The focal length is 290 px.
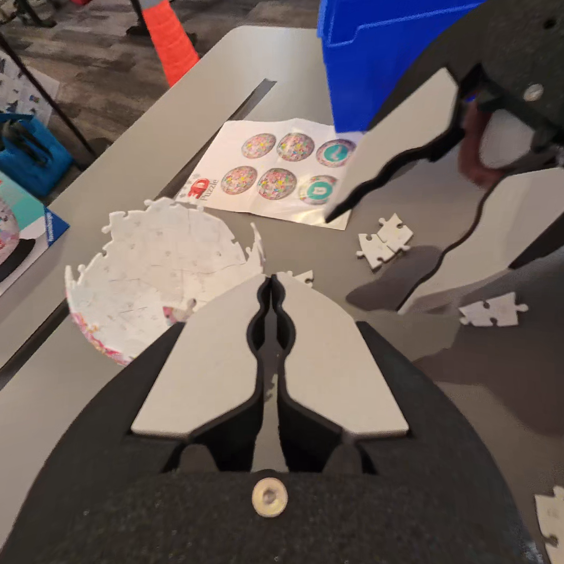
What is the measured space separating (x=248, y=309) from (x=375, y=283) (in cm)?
17.8

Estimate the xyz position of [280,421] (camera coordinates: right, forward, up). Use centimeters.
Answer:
(0.0, 7.7, -3.9)

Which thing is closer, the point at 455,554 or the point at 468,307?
the point at 455,554

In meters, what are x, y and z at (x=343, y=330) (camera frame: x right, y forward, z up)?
(0.020, 0.092, -0.016)

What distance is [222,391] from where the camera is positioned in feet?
0.230

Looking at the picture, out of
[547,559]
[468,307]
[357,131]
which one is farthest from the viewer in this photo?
[357,131]

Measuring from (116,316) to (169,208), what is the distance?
95 mm

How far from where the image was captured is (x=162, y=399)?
6.8cm

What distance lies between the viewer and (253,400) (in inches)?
2.67

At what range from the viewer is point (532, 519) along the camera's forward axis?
16.1 cm

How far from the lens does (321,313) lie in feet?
0.325

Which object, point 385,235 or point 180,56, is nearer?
point 385,235

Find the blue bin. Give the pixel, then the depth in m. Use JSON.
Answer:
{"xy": [395, 29], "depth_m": 0.254}

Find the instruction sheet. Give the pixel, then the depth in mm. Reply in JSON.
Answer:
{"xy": [265, 173], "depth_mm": 342}

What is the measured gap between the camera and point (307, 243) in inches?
11.27

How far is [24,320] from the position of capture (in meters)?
0.312

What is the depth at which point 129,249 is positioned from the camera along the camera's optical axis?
0.767 feet

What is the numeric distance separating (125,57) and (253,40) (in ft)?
7.893

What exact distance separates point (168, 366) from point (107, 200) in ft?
1.270
